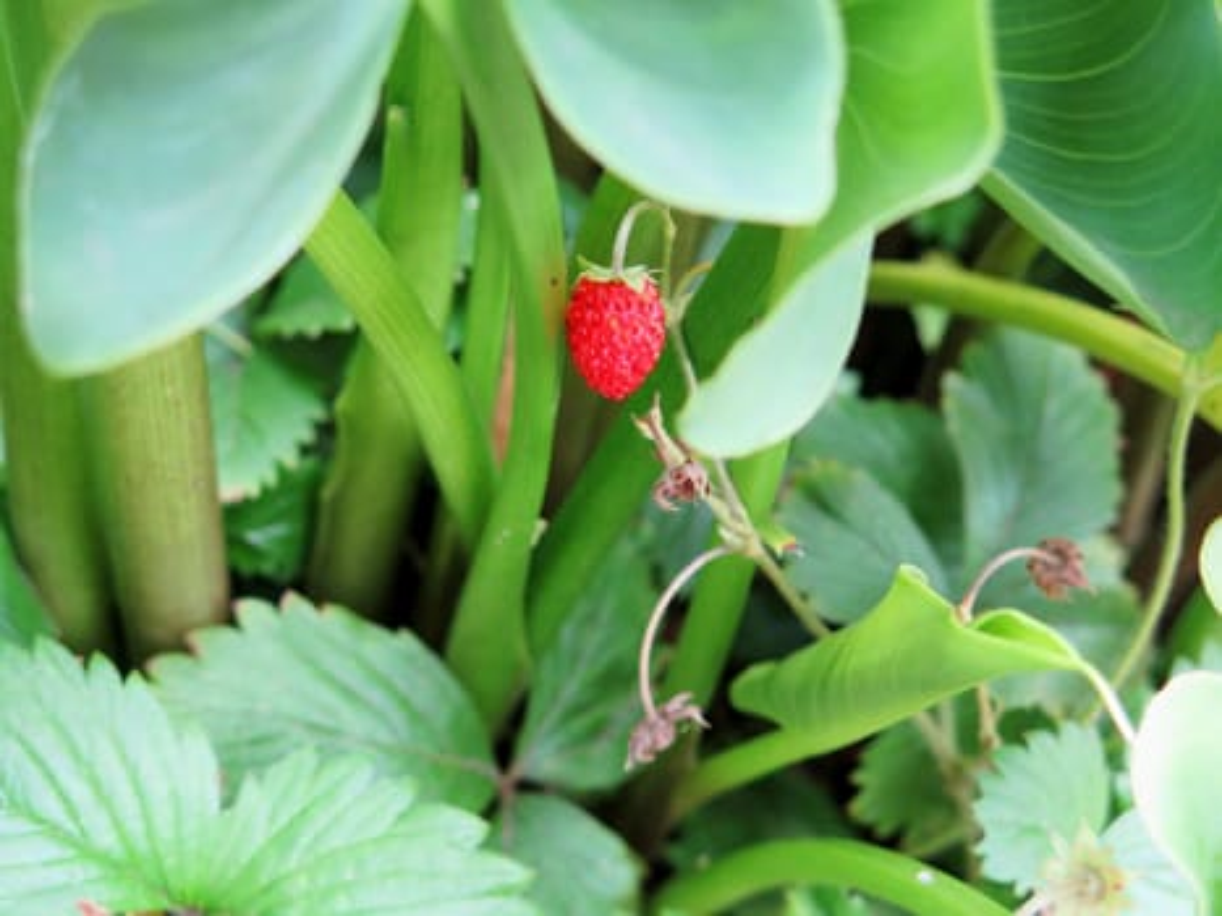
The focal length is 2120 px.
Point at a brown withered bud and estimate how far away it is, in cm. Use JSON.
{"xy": [673, 464], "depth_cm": 28.2}
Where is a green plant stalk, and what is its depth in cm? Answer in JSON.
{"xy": [367, 383], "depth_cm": 33.5}
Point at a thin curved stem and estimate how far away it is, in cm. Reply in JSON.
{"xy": [1173, 522], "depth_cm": 32.9}
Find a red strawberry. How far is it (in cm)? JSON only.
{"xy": [616, 331], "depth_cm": 27.0}
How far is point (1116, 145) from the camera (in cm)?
29.6
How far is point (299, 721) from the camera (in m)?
0.341
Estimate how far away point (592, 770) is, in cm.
36.4
